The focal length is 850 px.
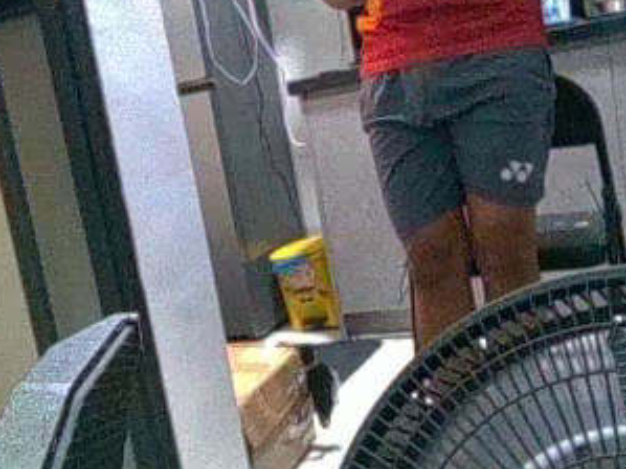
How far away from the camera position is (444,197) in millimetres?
1441

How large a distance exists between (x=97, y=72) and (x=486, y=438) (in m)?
0.933

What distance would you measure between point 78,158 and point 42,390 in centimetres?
115.7

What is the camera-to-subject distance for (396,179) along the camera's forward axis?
146.2cm

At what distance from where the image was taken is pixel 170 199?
4.425 ft

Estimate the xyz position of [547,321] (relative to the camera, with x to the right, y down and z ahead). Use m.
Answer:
(0.119, 0.044, 0.439)

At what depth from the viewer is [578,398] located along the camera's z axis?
428mm

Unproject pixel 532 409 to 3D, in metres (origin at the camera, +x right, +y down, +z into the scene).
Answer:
(0.112, 0.089, 0.439)

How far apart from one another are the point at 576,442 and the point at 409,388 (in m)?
0.088

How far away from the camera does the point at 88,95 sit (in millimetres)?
1202

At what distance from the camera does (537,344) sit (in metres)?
0.442

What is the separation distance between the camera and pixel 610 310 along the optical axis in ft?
1.393

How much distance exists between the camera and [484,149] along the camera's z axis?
4.557ft

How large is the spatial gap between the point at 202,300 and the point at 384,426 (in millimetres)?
964

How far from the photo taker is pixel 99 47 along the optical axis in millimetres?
1230

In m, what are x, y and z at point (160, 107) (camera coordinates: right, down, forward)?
(-0.244, -0.202, 1.348)

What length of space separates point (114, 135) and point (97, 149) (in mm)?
42
